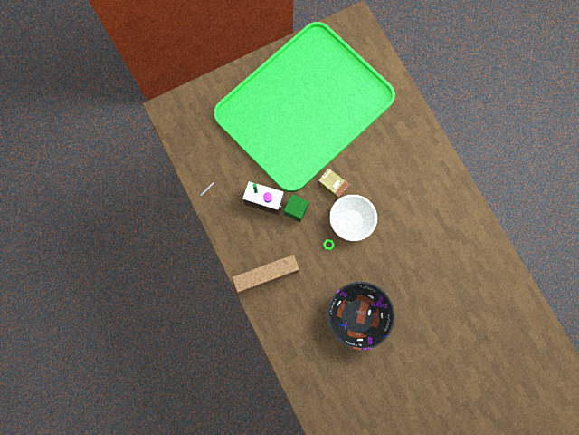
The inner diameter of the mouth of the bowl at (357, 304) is 11.8 centimetres.
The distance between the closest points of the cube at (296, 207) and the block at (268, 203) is 1.0 centimetres.
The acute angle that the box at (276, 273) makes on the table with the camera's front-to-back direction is 69°.
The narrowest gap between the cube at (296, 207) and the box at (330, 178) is 4.9 centimetres.
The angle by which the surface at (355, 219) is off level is 0°.
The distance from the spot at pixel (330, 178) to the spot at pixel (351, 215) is 8.4 centimetres.
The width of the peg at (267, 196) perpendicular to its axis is 1.8 centimetres.
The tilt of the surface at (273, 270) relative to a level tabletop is 0°.
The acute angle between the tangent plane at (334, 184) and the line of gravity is 89°.
